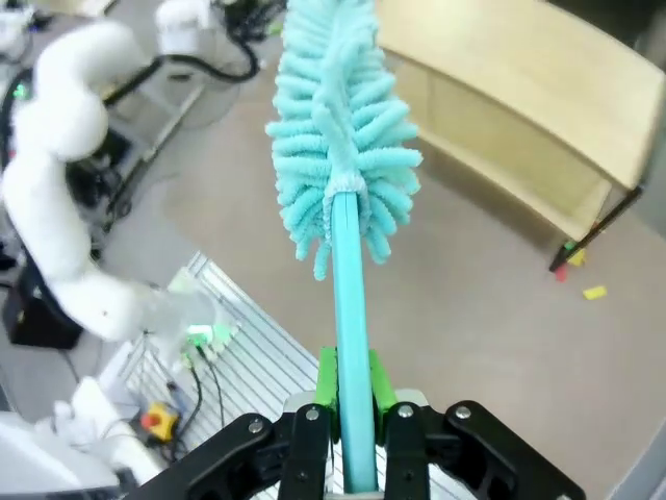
In camera coordinates, pixel x=501, y=304 has a depth of 60.7 cm.
In the real scene, pixel x=55, y=38 and the shelf at x=519, y=98 are separated by 238.7 cm, point to point.
The depth of the shelf at x=519, y=98 is 33.1 cm.
In the real scene, pixel x=78, y=246 and pixel x=376, y=160 are separated by 60.1 cm, point to point.
From pixel x=152, y=463 to pixel x=644, y=264 it is 117.0 cm.
